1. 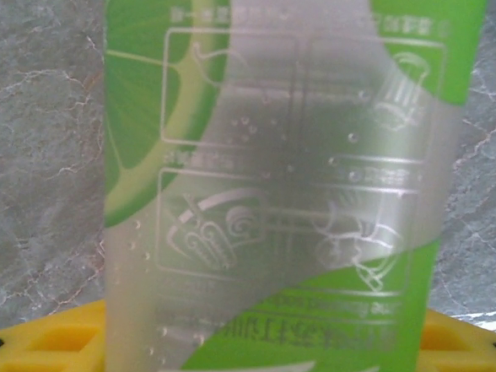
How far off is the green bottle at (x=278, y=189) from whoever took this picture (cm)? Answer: roughly 5.1cm
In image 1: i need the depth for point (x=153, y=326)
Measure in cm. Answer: roughly 5.4cm
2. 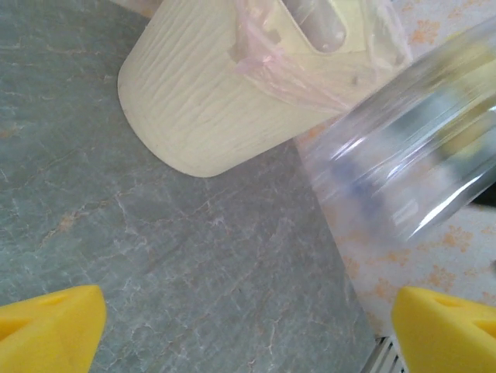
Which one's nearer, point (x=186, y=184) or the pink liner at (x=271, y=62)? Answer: the pink liner at (x=271, y=62)
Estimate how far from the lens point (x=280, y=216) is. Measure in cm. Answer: roughly 57.5cm
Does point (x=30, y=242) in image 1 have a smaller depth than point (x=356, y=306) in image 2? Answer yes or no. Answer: yes
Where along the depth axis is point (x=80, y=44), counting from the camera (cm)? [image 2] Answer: roughly 38.9cm
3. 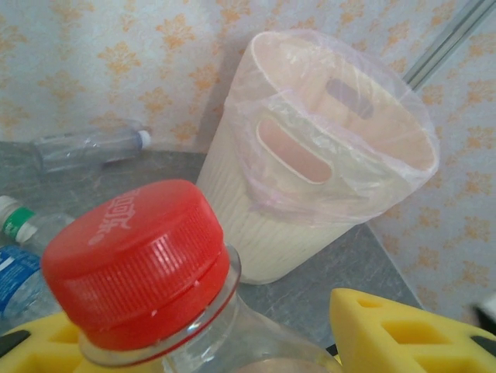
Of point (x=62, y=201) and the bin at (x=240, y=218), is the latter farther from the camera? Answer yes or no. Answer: no
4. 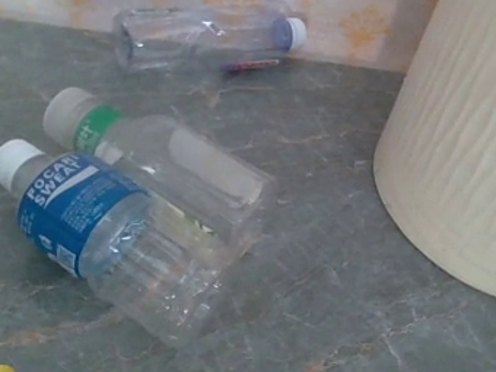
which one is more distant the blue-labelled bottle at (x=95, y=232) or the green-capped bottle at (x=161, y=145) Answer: the green-capped bottle
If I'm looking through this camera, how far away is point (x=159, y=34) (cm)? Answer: roughly 48.0cm
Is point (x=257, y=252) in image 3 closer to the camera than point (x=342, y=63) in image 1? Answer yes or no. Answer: no
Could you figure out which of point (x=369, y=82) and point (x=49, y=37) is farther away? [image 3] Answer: point (x=369, y=82)
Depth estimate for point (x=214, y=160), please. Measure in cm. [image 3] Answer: roughly 40.5cm
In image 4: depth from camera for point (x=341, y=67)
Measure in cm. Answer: roughly 60.1cm
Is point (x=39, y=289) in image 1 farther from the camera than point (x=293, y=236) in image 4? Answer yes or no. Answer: no
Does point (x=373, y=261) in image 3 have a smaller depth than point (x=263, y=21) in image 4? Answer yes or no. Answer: no
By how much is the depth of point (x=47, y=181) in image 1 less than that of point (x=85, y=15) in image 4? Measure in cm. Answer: 43.8cm
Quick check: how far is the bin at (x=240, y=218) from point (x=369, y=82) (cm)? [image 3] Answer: roughly 29.2cm
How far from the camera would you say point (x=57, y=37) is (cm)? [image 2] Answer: roughly 36.8cm
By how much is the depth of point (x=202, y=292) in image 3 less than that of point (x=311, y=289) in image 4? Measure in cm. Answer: 33.2cm
